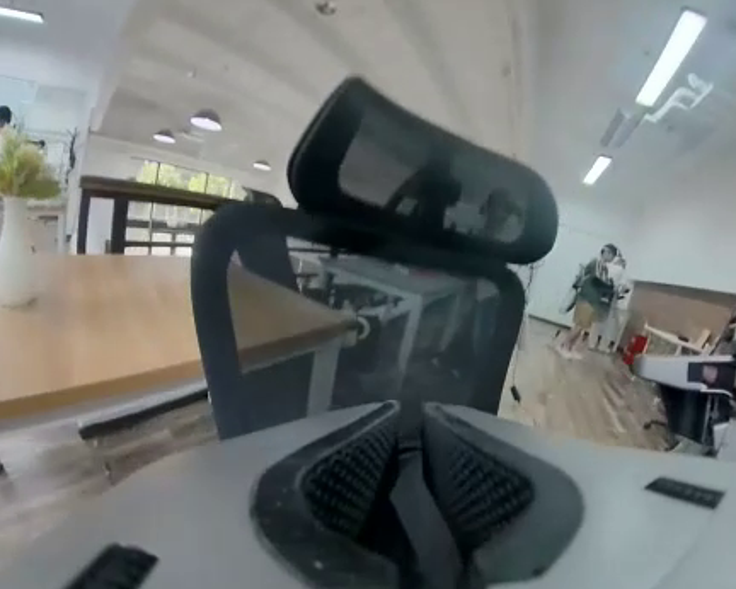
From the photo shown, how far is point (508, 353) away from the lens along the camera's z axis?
44.4cm

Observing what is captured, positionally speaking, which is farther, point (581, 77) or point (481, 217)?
point (581, 77)

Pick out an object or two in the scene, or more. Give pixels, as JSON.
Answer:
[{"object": "black strap", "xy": [430, 545]}]

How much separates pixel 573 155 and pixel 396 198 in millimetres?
5711

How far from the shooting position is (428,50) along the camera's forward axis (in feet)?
8.596

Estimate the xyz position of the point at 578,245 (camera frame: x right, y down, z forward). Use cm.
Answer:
(446.4, -101.1, 436.2)

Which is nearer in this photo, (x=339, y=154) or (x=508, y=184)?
(x=339, y=154)

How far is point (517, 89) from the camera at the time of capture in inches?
97.37

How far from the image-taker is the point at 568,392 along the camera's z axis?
2060 millimetres

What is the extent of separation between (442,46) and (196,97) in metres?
5.539

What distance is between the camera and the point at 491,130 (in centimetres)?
446.5

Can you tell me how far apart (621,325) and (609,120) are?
11.445 ft

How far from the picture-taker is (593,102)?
2104mm

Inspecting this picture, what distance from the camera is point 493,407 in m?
0.439

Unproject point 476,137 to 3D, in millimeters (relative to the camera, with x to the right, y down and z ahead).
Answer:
(2450, -3710, 5061)

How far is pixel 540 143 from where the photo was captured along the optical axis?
3.816 meters

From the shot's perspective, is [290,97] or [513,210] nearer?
[513,210]

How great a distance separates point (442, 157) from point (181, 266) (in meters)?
0.958
